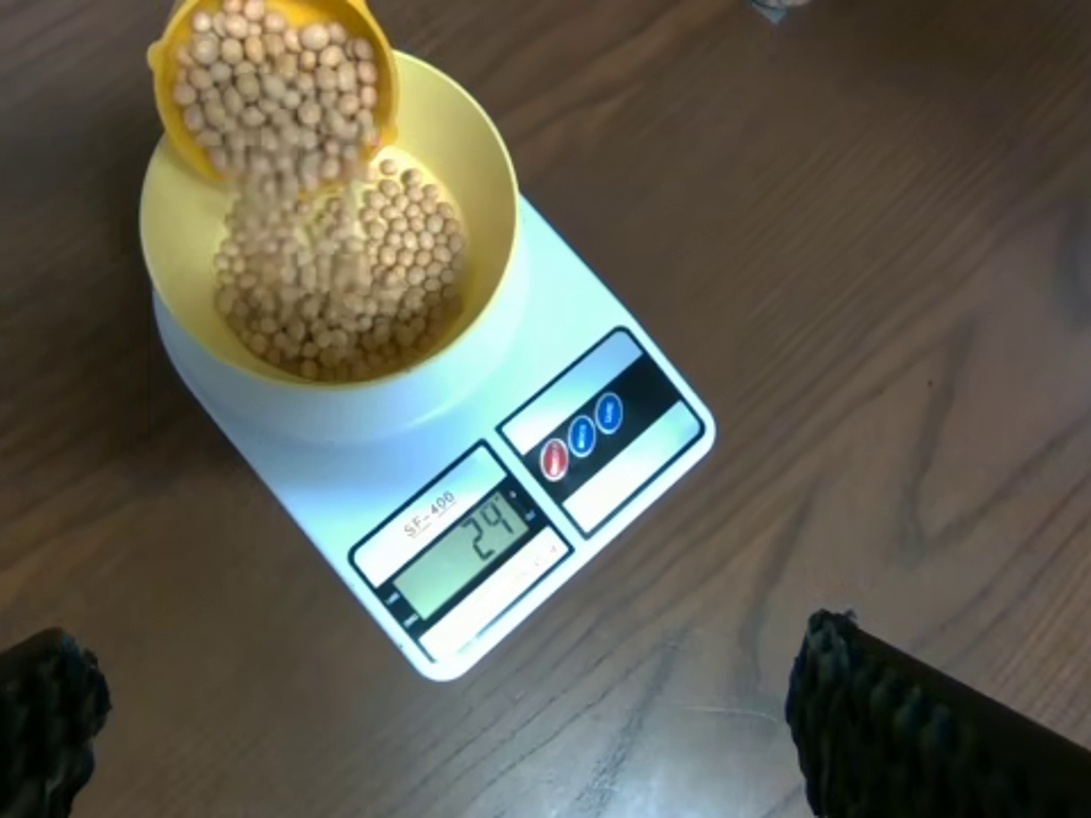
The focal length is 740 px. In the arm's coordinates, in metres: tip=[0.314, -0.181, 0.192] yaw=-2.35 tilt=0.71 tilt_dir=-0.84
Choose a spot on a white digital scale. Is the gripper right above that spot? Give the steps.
White digital scale: pixel (455, 501)
Where the gripper would land: (418, 624)
Error right in the image ~ 0.013 m
Error up in the image ~ 0.045 m
Image right, in the arm's axes = (cos(yaw), sin(yaw)) = (cos(-2.35), sin(-2.35)) = (-0.703, -0.711)
Image up, in the arm's axes = (-sin(yaw), cos(yaw)) = (0.711, -0.703)
Move = error right * image right + error up * image up = 0.013 * (-0.703, -0.711) + 0.045 * (0.711, -0.703) = (0.023, -0.041) m
New position = tip + move = (0.314, -0.181) + (0.023, -0.041) = (0.337, -0.222) m
Distance to move = sqrt(0.023**2 + (-0.041)**2) = 0.047 m
Lined up (within 0.02 m)? 0.047 >= 0.02, so no
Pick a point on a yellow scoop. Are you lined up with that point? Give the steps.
Yellow scoop: pixel (167, 67)
Where the gripper would land: (418, 624)
Error right in the image ~ -0.072 m
Error up in the image ~ 0.145 m
Image right, in the arm's axes = (cos(yaw), sin(yaw)) = (cos(-2.35), sin(-2.35)) = (-0.703, -0.711)
Image up, in the arm's axes = (-sin(yaw), cos(yaw)) = (0.711, -0.703)
Move = error right * image right + error up * image up = -0.072 * (-0.703, -0.711) + 0.145 * (0.711, -0.703) = (0.154, -0.051) m
New position = tip + move = (0.314, -0.181) + (0.154, -0.051) = (0.468, -0.232) m
Distance to move = sqrt(0.154**2 + (-0.051)**2) = 0.162 m
Lined up (within 0.02 m)? 0.162 >= 0.02, so no
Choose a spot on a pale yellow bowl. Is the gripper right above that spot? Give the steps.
Pale yellow bowl: pixel (451, 139)
Where the gripper would land: (418, 624)
Error right in the image ~ 0.007 m
Error up in the image ~ 0.164 m
Image right, in the arm's axes = (cos(yaw), sin(yaw)) = (cos(-2.35), sin(-2.35)) = (-0.703, -0.711)
Image up, in the arm's axes = (-sin(yaw), cos(yaw)) = (0.711, -0.703)
Move = error right * image right + error up * image up = 0.007 * (-0.703, -0.711) + 0.164 * (0.711, -0.703) = (0.112, -0.120) m
New position = tip + move = (0.314, -0.181) + (0.112, -0.120) = (0.426, -0.301) m
Distance to move = sqrt(0.112**2 + (-0.120)**2) = 0.164 m
Lined up (within 0.02 m)? 0.164 >= 0.02, so no
